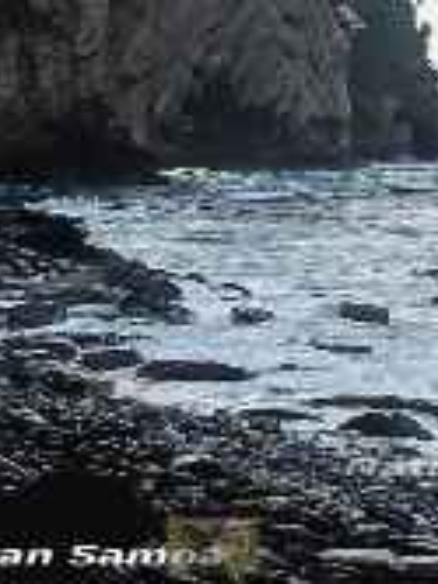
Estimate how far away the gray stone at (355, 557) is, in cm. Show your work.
Opposite edges: (316, 556), (395, 557)
True size ≈ 35.9 cm
Apparent size = √((395 - 316)² + (557 - 556)²) = 79 px
Focal length ≈ 1830 px
Depth = focal length × true size / apparent size = 1830 × 35.9 / 79 = 831.6 cm
